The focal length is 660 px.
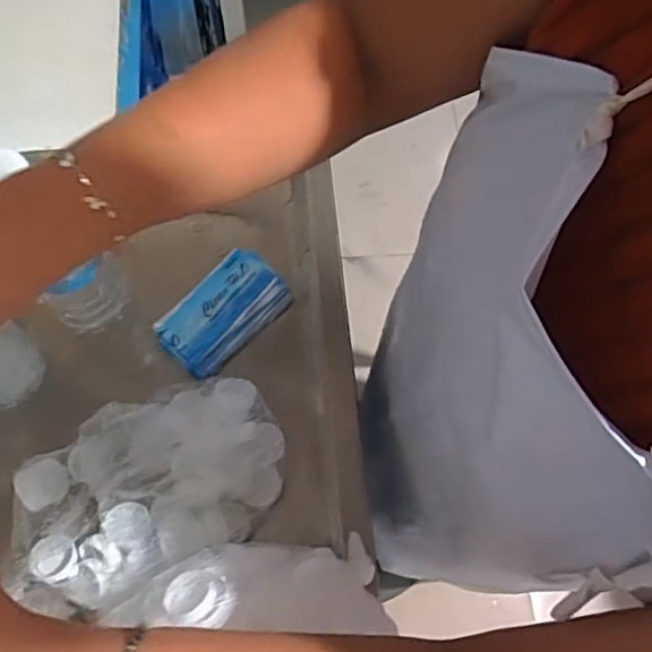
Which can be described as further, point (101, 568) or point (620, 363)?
point (101, 568)

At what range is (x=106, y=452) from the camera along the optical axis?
48.6cm

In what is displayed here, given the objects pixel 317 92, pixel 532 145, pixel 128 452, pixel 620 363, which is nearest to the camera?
pixel 620 363

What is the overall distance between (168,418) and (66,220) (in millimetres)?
249

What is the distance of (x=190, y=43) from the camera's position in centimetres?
161.6

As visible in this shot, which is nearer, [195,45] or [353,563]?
[353,563]

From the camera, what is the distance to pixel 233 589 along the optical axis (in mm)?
405

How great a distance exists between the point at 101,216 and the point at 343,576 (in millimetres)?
274

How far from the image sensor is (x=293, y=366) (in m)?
0.642

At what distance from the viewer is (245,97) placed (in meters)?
0.336

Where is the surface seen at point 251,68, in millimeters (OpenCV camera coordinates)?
(-38, -132, 339)

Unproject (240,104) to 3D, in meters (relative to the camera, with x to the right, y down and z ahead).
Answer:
(-0.043, -0.112, 0.334)

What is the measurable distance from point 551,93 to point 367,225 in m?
1.301

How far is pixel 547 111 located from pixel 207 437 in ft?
1.077

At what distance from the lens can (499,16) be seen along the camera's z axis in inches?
12.22

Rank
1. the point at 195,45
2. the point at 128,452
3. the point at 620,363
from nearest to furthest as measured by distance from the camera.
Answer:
the point at 620,363
the point at 128,452
the point at 195,45

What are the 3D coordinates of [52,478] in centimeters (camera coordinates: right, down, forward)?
(-20.3, 11.3, 49.8)

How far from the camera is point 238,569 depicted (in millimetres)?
419

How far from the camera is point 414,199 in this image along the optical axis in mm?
1571

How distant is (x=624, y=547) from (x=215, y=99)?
272mm

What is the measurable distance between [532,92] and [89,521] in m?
0.418

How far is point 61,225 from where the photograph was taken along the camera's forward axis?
0.930ft

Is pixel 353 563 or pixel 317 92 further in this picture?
pixel 353 563
